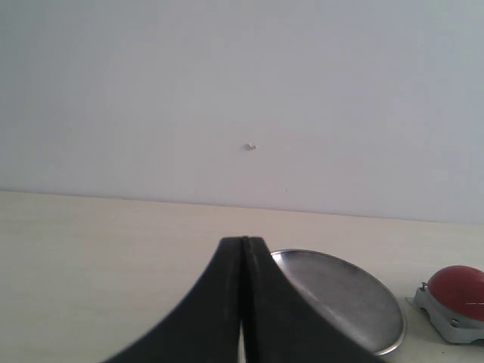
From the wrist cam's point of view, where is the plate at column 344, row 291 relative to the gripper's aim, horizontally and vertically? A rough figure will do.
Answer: 14 cm to the right, 27 cm down
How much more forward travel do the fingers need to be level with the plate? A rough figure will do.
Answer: 32 cm
